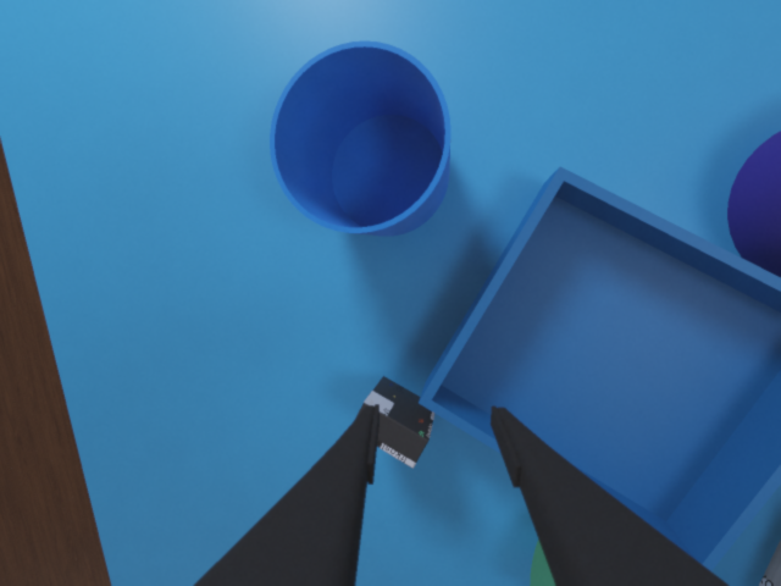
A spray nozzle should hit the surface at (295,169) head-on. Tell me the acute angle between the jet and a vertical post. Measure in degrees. About 87 deg.
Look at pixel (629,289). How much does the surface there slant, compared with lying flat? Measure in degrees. About 0 deg.
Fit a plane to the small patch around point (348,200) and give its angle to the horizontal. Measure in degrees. About 0 deg.
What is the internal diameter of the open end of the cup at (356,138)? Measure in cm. About 8.7 cm.
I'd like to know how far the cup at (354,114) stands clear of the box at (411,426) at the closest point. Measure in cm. About 9.6 cm.
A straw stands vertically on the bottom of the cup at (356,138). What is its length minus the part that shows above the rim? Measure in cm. About 7.9 cm.
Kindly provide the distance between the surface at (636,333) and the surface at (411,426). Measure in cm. About 15.1 cm.
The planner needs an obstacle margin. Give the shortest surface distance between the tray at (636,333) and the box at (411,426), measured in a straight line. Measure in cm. About 1.1 cm.
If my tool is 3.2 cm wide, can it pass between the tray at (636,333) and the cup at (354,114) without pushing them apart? Yes.
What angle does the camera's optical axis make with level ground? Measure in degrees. About 79 deg.
